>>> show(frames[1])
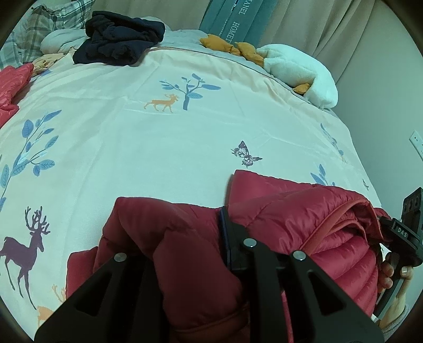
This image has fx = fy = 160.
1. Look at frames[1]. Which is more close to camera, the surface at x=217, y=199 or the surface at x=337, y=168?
The surface at x=217, y=199
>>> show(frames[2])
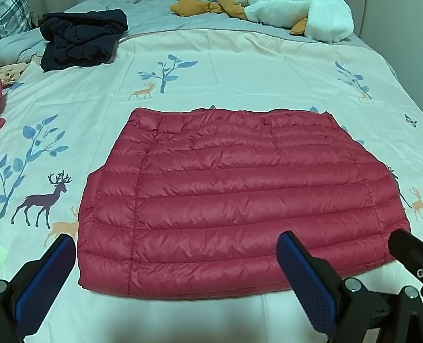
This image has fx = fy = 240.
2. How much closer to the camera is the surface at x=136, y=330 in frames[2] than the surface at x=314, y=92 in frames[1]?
34.6 cm
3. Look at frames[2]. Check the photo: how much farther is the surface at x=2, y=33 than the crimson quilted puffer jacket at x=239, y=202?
41.5 cm
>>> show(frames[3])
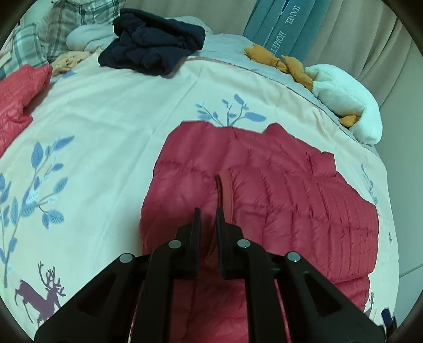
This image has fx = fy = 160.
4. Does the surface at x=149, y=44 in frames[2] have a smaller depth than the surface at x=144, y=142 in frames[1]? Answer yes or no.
No
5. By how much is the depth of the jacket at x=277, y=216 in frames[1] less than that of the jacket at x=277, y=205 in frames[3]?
5.2 cm
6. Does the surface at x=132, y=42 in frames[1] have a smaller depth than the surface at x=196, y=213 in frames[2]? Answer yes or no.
No
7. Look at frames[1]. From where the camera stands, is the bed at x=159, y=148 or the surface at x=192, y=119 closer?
The bed at x=159, y=148
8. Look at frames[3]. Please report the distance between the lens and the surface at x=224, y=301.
11.7 cm
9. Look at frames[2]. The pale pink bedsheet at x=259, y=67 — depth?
65.5 cm
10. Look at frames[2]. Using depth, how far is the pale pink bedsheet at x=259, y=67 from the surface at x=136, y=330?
68.3 cm
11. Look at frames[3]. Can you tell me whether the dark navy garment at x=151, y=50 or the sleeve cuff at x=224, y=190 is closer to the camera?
The sleeve cuff
